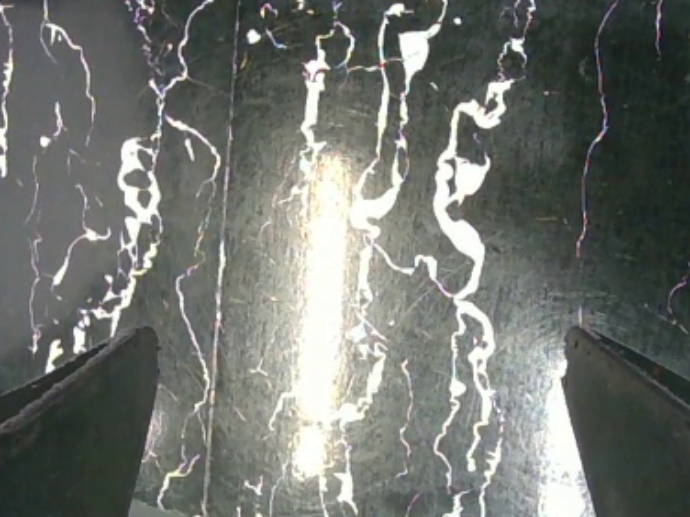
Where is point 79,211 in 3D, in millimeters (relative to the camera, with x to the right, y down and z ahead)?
(-144, -25, 393)

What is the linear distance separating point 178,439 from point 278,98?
0.622ft

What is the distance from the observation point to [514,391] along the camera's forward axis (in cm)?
32.6

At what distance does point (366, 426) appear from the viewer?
0.353 m

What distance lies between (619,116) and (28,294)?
1.071ft

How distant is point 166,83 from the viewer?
364 mm

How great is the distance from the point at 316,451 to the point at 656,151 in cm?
21.4

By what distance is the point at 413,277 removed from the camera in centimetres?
33.4

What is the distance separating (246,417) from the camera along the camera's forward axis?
375mm

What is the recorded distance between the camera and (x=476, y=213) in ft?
1.051

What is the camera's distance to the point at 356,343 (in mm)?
348

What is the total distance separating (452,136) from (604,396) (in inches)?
8.25

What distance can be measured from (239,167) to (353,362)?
11.1 cm

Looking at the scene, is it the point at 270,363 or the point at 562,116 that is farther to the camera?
the point at 270,363

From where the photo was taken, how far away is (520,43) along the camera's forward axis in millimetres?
304

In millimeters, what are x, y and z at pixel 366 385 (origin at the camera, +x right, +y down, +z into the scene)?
(10, 62, 350)

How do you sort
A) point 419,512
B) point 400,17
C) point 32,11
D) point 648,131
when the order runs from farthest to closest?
point 32,11 > point 419,512 > point 400,17 > point 648,131

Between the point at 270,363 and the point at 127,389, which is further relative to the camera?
the point at 270,363

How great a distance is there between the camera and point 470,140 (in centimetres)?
31.7

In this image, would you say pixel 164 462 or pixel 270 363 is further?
pixel 164 462

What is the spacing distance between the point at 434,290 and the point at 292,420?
10.1 centimetres

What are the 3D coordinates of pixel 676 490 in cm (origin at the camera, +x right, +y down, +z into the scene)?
(4.5, 3.2, 9.6)

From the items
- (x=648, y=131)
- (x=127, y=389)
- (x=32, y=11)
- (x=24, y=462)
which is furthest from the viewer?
(x=32, y=11)
